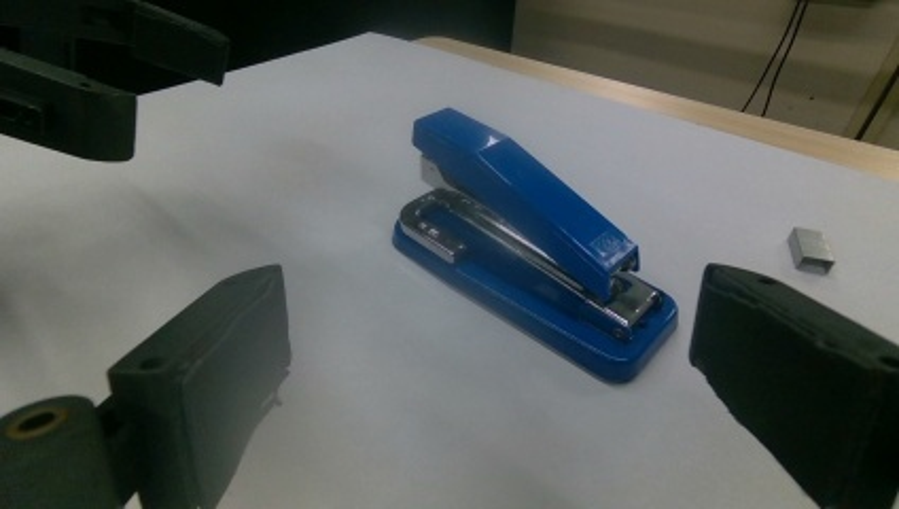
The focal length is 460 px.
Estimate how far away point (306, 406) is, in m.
0.166
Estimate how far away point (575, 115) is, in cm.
35.0
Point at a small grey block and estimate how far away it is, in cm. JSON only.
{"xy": [811, 249], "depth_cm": 21.3}
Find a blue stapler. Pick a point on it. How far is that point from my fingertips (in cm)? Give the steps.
Where the fingertips would meet: at (485, 280), depth ≈ 11.2 cm
Blue stapler: at (503, 232), depth ≈ 19.9 cm
Forward = object depth - fingertip depth = 19.9 - 11.2 = 8.7 cm
Right of the fingertips ≈ 1.5 cm
Down from the fingertips ≈ -1.6 cm
Straight-line distance = √(forward² + right² + down²) = √(8.7² + 1.5² + (-1.6)²) = 9.0 cm
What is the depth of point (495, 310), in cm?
19.8
